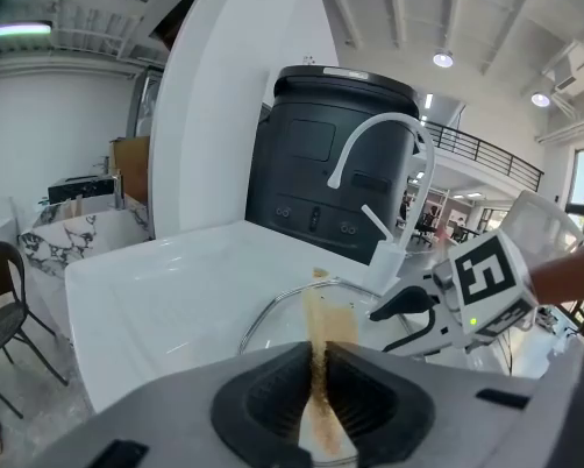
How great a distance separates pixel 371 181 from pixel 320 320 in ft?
1.73

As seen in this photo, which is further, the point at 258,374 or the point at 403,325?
the point at 403,325

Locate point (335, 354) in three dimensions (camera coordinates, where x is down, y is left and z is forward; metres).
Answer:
(0.066, -0.023, 0.080)

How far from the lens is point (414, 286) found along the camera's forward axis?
19.2 centimetres

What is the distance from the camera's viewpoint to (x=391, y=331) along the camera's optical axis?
0.24 metres

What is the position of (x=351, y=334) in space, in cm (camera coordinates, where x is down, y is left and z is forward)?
(7.1, -4.1, 10.5)

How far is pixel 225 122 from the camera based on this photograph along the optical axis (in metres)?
0.44

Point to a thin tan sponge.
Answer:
(329,325)

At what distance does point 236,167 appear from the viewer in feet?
1.73

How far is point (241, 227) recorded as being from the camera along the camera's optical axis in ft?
1.77

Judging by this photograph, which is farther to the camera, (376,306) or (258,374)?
(376,306)

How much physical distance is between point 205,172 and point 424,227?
4.14 meters

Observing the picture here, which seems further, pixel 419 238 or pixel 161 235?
pixel 419 238

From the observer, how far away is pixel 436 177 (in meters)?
4.41

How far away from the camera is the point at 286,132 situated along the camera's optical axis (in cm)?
56.9

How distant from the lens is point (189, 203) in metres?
0.43

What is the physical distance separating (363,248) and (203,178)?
535 mm

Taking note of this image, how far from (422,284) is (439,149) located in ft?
18.87
